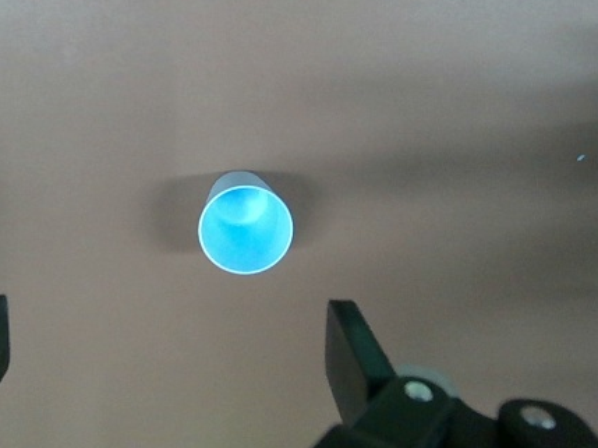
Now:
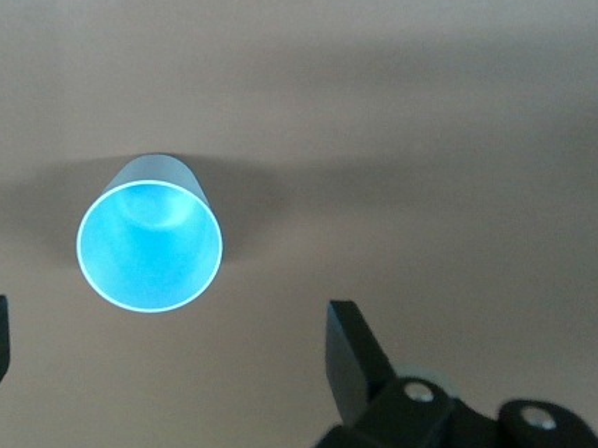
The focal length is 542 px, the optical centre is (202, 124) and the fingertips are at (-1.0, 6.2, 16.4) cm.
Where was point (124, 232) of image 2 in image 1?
[220, 227]
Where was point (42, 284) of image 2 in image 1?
[158, 267]
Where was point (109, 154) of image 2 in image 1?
[207, 171]
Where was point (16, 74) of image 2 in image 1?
[144, 116]
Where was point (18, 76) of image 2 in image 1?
[146, 117]
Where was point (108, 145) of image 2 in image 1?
[206, 165]
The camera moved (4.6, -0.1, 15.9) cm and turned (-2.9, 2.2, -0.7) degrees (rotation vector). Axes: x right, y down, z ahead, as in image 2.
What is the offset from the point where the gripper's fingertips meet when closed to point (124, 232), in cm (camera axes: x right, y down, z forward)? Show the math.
Same point in image 1: (220, 227)
Lens distortion: small
With the camera's turn undone = (220, 227) rotated by (2.9, -2.2, 0.7) degrees = (198, 199)
Shift in x = 198 - 124 = 74 px
Pixels from centre = 198 - 202 = -4 px
Depth = (focal length × move right - pixels from centre × move ahead) / shift = (542 × 4.6 - (-4) × 15.9) / 74 = (2493.2 - (-63.6)) / 74 = 2556.8 / 74 = 34.6 cm
Right of the camera = (x - centre x) × depth / focal length = (124 - 202) × 34.6 / 542 = -5.0 cm
Down from the camera = (y - centre y) × depth / focal length = (232 - 124) × 34.6 / 542 = 6.9 cm
Offset = (right, down, depth) - fingertips = (-5.0, 6.9, 34.6) - (-1.0, 6.2, 16.4) = (-4.0, 0.7, 18.2) cm
Between the fingers? no
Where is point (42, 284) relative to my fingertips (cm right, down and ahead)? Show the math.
Same point in image 1: (158, 267)
Lens distortion: small
With the camera's turn undone = (158, 267) rotated by (2.9, -2.2, 0.7) degrees = (136, 238)
Shift in x = 136 - 42 = 94 px
Pixels from centre = 136 - 202 = -66 px
Depth = (focal length × move right - pixels from centre × move ahead) / shift = (542 × 4.6 - (-66) × 15.9) / 94 = (2493.2 - (-1049.4)) / 94 = 3542.6 / 94 = 37.7 cm
Right of the camera = (x - centre x) × depth / focal length = (42 - 202) × 37.7 / 542 = -11.1 cm
Down from the camera = (y - centre y) × depth / focal length = (284 - 124) × 37.7 / 542 = 11.1 cm
Offset = (right, down, depth) - fingertips = (-11.1, 11.1, 37.7) - (-1.0, 6.2, 16.4) = (-10.1, 4.9, 21.3) cm
Between the fingers? no
